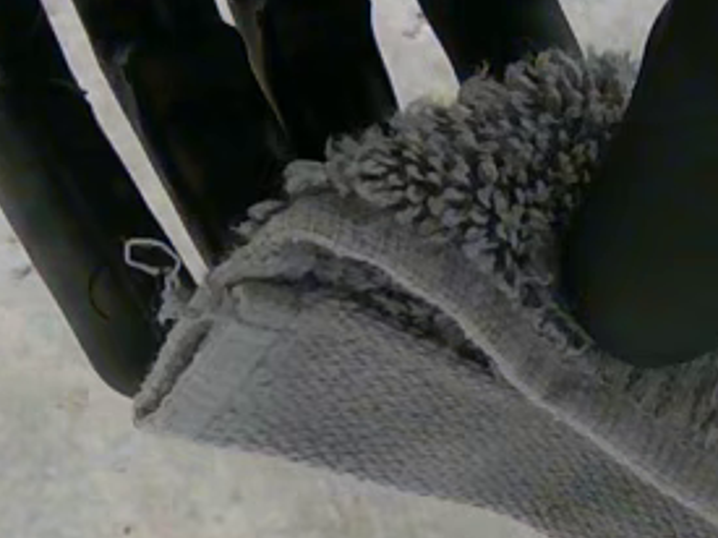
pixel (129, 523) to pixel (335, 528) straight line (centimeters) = 13.1
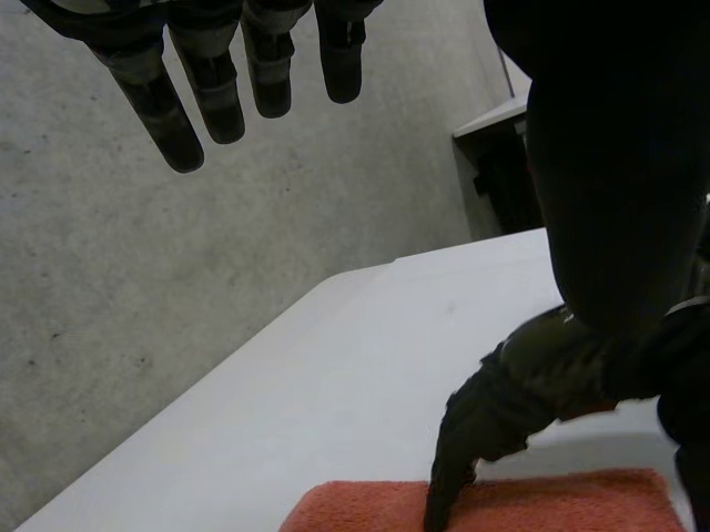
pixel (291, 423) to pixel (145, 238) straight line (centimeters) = 38.8
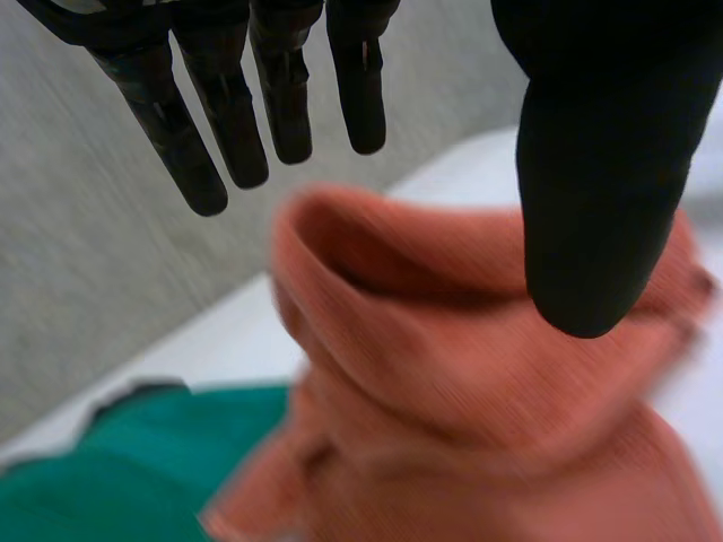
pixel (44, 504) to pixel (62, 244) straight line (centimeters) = 41.1
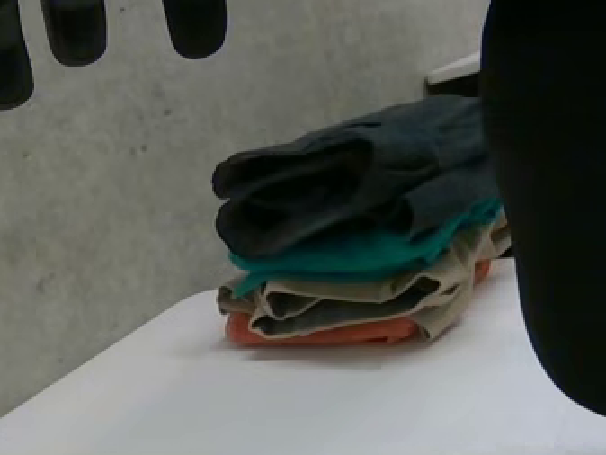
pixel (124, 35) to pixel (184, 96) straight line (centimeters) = 12.6
